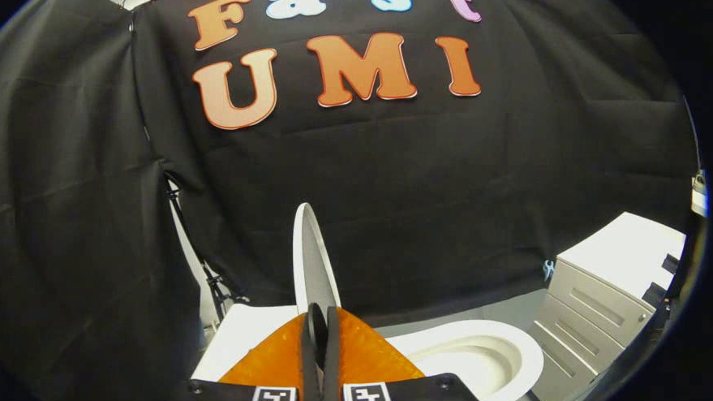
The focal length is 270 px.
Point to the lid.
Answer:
[311, 254]

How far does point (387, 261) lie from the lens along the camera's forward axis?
4.128 feet

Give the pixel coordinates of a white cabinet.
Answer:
[605, 295]

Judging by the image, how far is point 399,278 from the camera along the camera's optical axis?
1.306m

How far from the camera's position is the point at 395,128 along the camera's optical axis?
104.2 centimetres

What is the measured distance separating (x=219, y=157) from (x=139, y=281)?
0.677 metres

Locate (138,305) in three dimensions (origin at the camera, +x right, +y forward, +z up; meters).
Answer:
(-0.773, 0.643, -0.438)

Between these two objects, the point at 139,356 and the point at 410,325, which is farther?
the point at 410,325

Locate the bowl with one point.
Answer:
[484,360]

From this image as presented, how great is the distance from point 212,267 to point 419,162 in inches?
49.63

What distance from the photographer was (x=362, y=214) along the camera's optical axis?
116.0 cm

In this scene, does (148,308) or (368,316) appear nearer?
(148,308)

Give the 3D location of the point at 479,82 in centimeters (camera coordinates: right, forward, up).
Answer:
(59.2, 103.0, 62.4)

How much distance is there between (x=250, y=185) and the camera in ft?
3.550

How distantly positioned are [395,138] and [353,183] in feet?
0.914

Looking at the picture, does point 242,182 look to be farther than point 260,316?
Yes

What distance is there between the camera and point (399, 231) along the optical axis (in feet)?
3.954

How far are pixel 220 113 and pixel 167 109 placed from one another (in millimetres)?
255

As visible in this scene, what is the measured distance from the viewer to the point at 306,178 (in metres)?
1.079

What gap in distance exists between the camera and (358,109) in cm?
99.6
